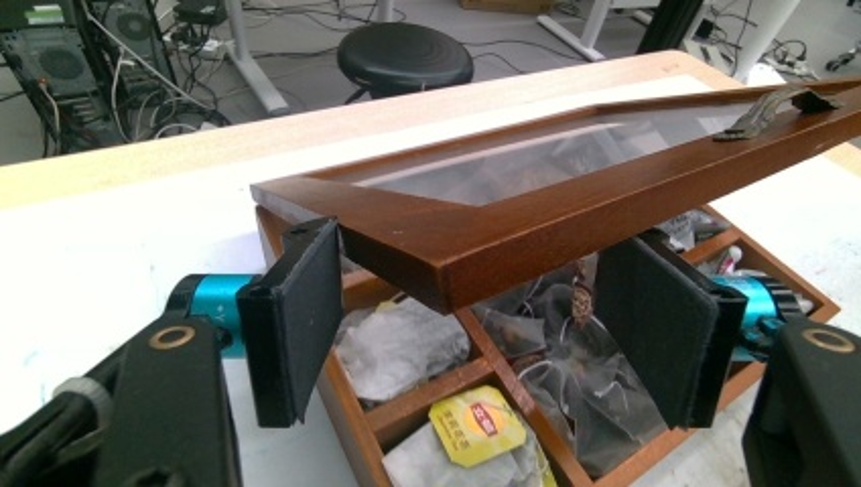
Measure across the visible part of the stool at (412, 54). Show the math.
Actual size: about 29.3 cm
Endpoints: (340, 66), (463, 47)
Size in the image = sqrt((463 - 340)^2 + (66 - 47)^2) = 124 px
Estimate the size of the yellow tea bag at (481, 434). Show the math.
Actual size: about 2.6 cm
Endpoints: (463, 393), (492, 458)
Size in the image = sqrt((492 - 463)^2 + (458 - 393)^2) = 71 px
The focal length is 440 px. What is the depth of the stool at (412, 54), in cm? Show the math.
Distance = focal length * actual size / size in the image = 440 * 29.3 / 124 = 104.0 cm
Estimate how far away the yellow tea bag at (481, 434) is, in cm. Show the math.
Distance = focal length * actual size / size in the image = 440 * 2.6 / 71 = 16.1 cm
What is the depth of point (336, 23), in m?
2.04
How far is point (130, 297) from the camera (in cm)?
24.2
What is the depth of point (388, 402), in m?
0.17
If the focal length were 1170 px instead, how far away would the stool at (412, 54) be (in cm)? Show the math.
Distance = focal length * actual size / size in the image = 1170 * 29.3 / 124 = 276.5 cm
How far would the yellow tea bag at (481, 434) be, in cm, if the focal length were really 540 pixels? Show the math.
Distance = focal length * actual size / size in the image = 540 * 2.6 / 71 = 19.8 cm
